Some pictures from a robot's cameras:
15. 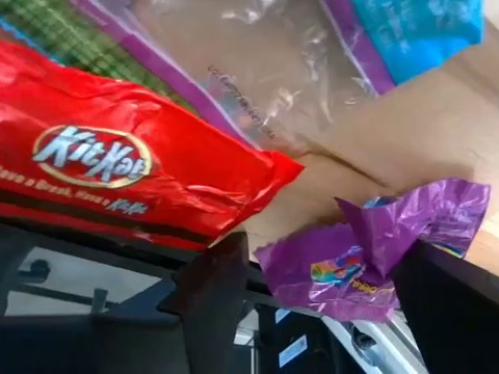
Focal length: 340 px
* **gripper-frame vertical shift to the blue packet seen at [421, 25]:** 6.2 cm up
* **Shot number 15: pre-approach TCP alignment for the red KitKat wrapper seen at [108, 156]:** 4.5 cm left; 3.9 cm up
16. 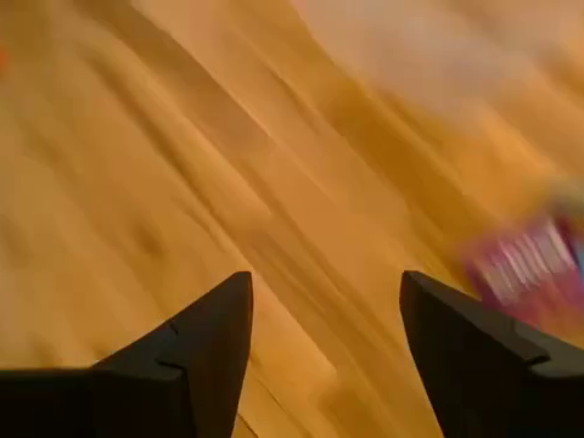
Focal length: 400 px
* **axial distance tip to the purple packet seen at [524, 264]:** 15.4 cm
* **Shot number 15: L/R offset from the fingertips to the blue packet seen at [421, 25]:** 1.4 cm right
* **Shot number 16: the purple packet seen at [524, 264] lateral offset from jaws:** 15.2 cm right
